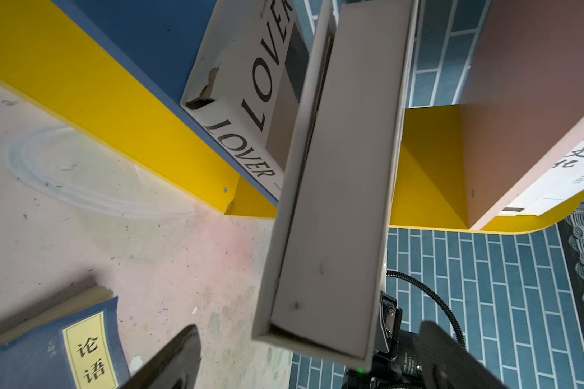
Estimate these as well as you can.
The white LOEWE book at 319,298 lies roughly 0.5 inches from the fingertips.
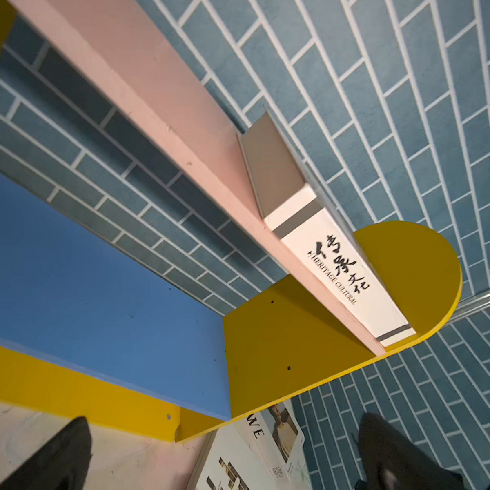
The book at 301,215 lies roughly 6.2 inches from the fingertips.
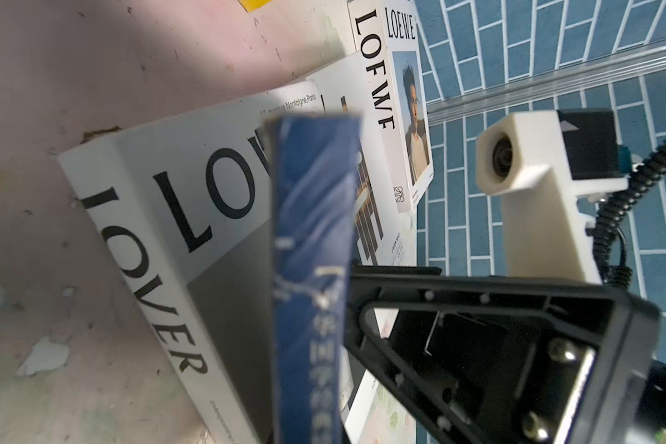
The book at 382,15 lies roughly 17.4 inches from the fingertips.
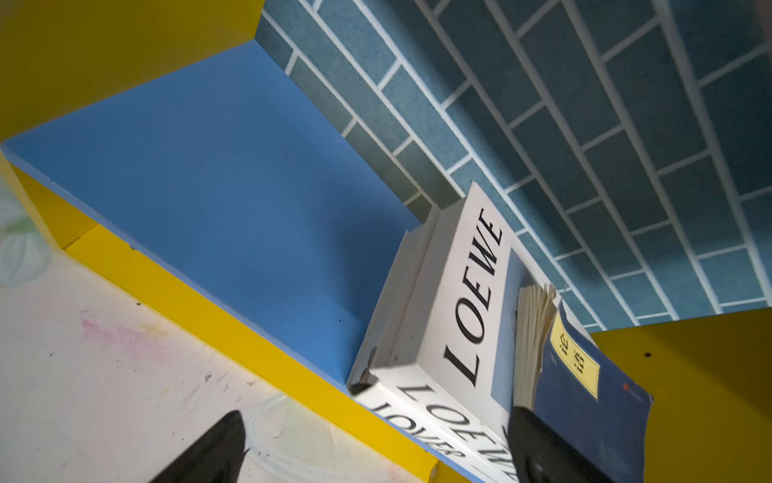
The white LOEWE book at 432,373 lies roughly 2.6 inches from the fingertips.
